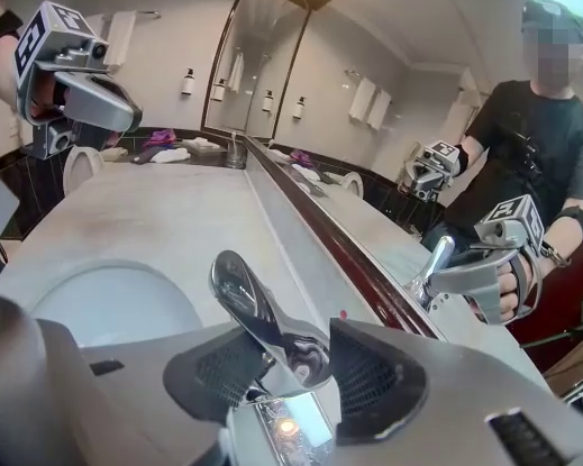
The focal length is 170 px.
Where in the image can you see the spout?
[290, 433]

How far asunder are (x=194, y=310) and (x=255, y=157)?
52.7cm

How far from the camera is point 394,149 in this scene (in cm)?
139.1

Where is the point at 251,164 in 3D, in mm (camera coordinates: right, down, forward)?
(-163, -274, 643)

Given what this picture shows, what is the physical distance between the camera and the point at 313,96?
107.3 centimetres

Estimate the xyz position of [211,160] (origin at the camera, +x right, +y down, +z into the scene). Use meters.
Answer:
(-0.400, -0.362, 0.766)

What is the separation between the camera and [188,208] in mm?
389

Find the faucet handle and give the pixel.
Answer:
(243, 297)

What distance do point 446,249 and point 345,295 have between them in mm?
172

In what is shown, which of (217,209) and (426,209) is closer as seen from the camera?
(217,209)

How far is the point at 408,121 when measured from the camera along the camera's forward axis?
1.215 meters

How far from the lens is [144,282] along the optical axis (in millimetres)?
210

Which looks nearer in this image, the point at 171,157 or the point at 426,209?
the point at 171,157

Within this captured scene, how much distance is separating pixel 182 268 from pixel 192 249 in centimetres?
4.8

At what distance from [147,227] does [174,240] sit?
80mm

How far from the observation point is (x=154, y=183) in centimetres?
44.3

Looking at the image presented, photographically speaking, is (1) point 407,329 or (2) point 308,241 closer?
(1) point 407,329

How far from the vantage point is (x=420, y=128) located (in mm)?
1140

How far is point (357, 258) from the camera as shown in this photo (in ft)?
0.574
